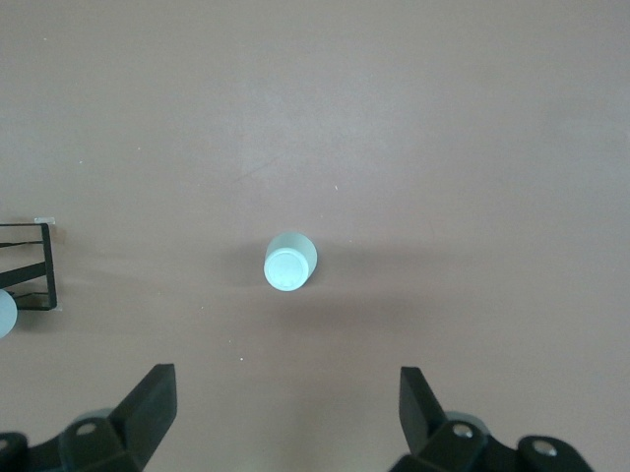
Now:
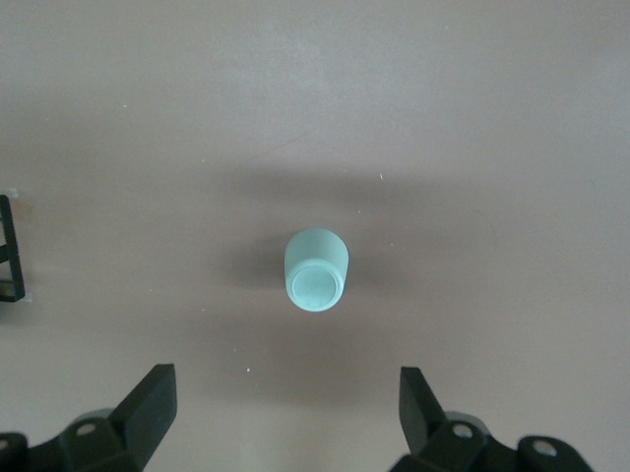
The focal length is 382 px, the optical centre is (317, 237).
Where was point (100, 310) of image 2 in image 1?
[118, 314]
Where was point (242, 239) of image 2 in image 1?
[231, 245]
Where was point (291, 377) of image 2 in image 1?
[279, 363]
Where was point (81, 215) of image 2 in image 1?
[103, 235]
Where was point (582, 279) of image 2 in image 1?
[509, 259]
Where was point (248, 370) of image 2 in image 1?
[242, 359]
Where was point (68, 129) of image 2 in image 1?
[95, 168]
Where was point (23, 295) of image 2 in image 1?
[55, 305]
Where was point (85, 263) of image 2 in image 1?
[106, 274]
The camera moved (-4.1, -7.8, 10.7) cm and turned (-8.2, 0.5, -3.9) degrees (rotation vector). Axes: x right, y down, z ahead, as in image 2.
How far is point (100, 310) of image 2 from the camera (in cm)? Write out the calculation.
Same point in image 1: (118, 314)
Lens distortion: small
Corrected for the turn = (118, 314) rotated by (8.2, -0.5, 3.9) degrees = (114, 245)
Parallax in y = 245 - 310 = -65 px
Pixels from centre = 245 - 237 = 8 px
Depth = (focal length * move down - pixels from centre * move ahead) / parallax = (382 * (-7.8) - 8 * 10.7) / (-65) = (-2979.6 - 85.6) / (-65) = -3065.2 / (-65) = 47.2 cm
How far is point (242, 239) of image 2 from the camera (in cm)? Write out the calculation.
Same point in image 1: (231, 245)
Lens distortion: small
Corrected for the turn = (231, 245) rotated by (8.2, -0.5, 3.9) degrees = (228, 184)
Parallax in y = 184 - 239 = -55 px
Pixels from centre = 184 - 237 = -53 px
Depth = (focal length * move down - pixels from centre * move ahead) / parallax = (382 * (-7.8) - (-53) * 10.7) / (-55) = (-2979.6 - (-567.1)) / (-55) = -2412.5 / (-55) = 43.9 cm
